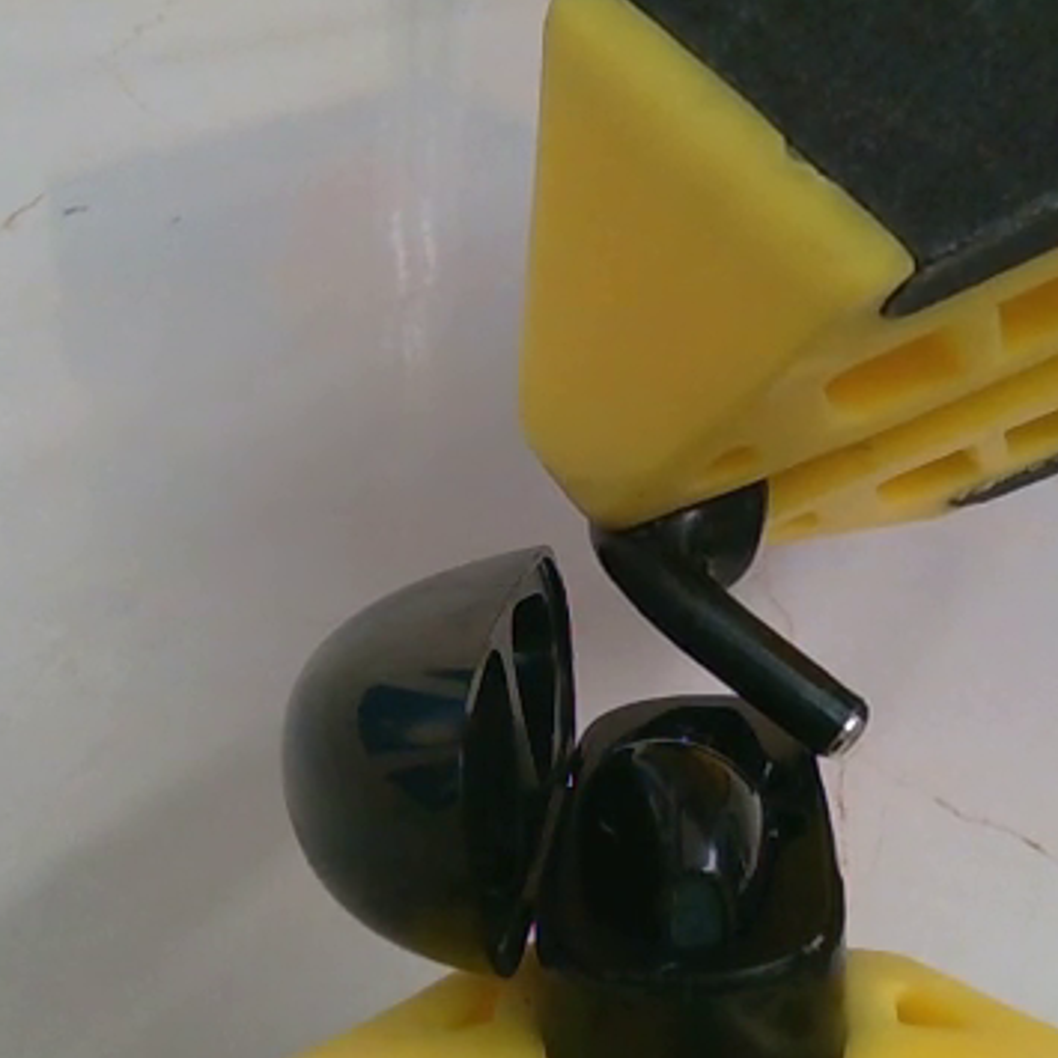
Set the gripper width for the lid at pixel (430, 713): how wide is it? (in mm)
Close to 21 mm.
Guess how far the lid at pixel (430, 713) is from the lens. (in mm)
76 mm from the camera.
